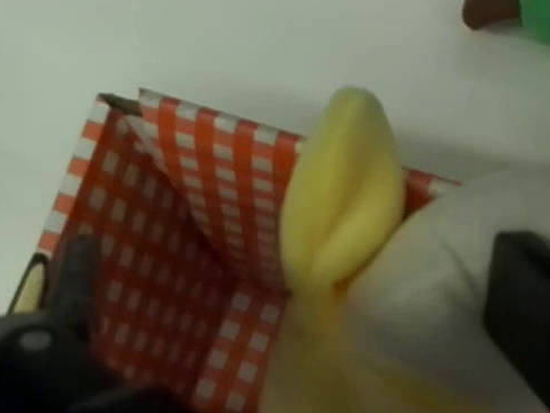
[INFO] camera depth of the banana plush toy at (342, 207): 19 cm
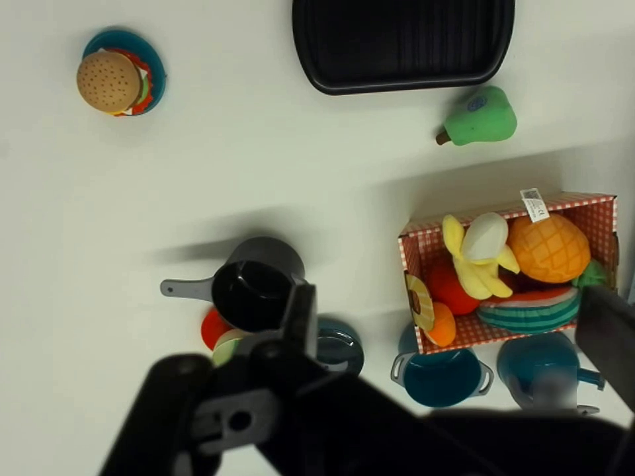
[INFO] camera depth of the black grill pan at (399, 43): 58 cm
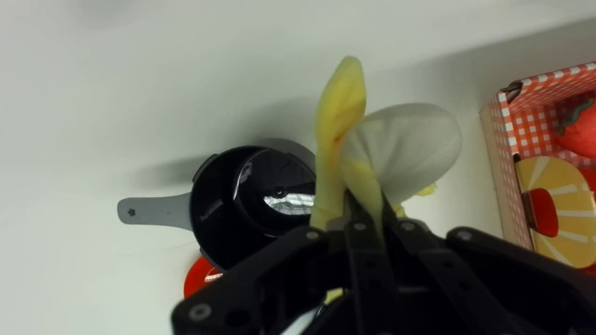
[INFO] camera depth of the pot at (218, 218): 31 cm
